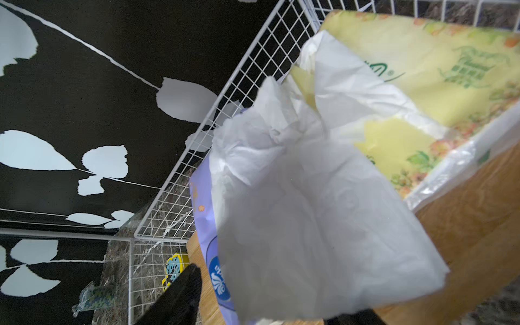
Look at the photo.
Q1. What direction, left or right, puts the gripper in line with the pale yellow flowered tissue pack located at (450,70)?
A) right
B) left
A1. A

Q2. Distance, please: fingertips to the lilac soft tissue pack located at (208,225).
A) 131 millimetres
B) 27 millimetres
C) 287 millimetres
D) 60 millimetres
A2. D

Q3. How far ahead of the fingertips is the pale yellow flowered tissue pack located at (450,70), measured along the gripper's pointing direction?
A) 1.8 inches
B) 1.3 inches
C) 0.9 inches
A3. B

